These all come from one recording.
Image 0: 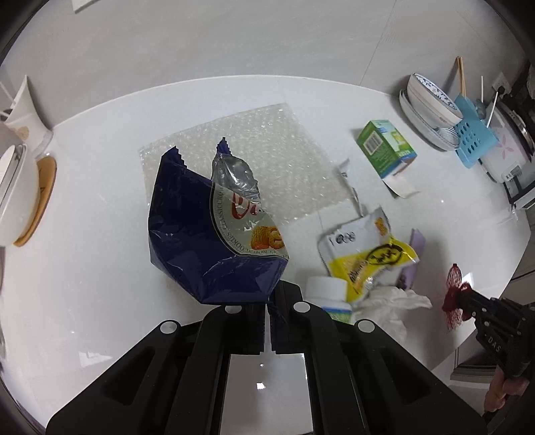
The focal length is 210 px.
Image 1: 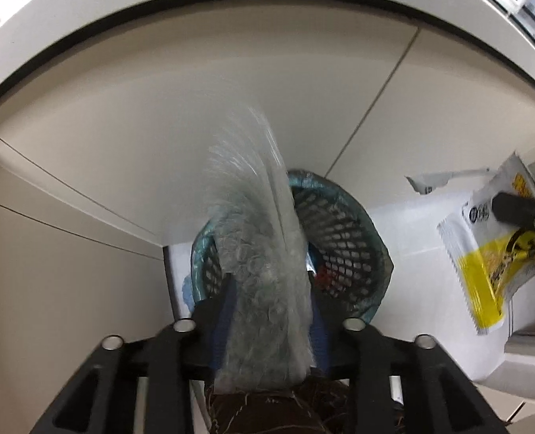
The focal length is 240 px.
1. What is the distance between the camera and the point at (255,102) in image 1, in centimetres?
20.7 cm.
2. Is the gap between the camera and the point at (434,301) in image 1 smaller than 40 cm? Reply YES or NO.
NO.
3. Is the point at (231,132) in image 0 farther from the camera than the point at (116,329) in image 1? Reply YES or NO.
NO.
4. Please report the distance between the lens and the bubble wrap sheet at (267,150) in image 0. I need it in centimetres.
24.9 cm.
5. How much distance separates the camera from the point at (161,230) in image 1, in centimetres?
53.5 cm.
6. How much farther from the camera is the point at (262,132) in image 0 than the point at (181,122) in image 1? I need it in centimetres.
5.2 cm.
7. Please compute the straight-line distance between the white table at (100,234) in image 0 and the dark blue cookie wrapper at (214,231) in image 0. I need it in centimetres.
20.7 cm.
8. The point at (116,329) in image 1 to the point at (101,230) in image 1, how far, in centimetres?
18.8 cm.
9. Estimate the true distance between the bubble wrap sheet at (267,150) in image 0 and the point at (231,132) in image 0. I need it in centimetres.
5.8 cm.
